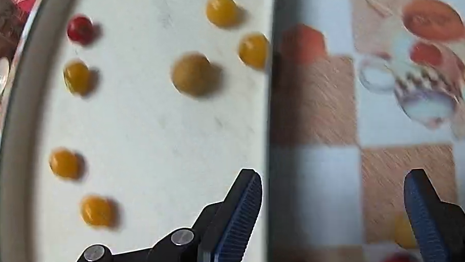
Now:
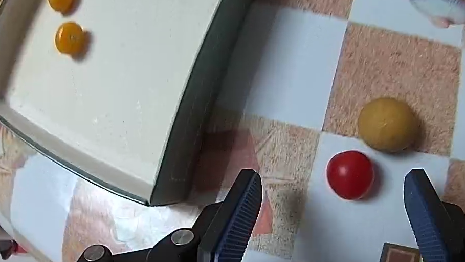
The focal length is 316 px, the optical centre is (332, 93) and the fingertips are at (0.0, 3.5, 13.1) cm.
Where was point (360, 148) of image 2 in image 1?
[396, 250]
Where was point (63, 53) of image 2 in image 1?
[95, 225]
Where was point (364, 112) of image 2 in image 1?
[392, 221]
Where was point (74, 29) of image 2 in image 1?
[99, 203]
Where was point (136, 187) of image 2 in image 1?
out of view
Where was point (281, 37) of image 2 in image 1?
[307, 176]
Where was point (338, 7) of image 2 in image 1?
[348, 137]
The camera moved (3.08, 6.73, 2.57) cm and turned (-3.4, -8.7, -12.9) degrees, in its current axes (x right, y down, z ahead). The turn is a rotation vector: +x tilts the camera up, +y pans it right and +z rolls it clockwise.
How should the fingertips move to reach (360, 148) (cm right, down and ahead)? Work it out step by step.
Same point in image 1: (396, 250)
Lens distortion: too large to triangulate
Depth ≈ 14.9 cm
Right of the camera = (x − centre x) × depth ÷ focal length = (360 − 332) × 14.9 ÷ 316 = 1.3 cm
Down from the camera = (y − centre y) × depth ÷ focal length = (148 − 93) × 14.9 ÷ 316 = 2.6 cm
From the fingertips = (right, down, depth) − fingertips = (1.3, 2.6, 14.9) − (0.0, 3.5, 13.1) = (1.3, -0.9, 1.8) cm
Between the fingers? no
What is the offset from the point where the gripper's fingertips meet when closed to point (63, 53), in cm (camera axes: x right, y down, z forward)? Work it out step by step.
Same point in image 1: (95, 225)
Lens distortion: too large to triangulate
Depth ≈ 14.4 cm
Right of the camera ≈ -16.9 cm
Down from the camera ≈ -2.6 cm
From the fingertips = (right, down, depth) − fingertips = (-16.9, -2.6, 14.4) − (0.0, 3.5, 13.1) = (-16.9, -6.1, 1.3) cm
Between the fingers? no
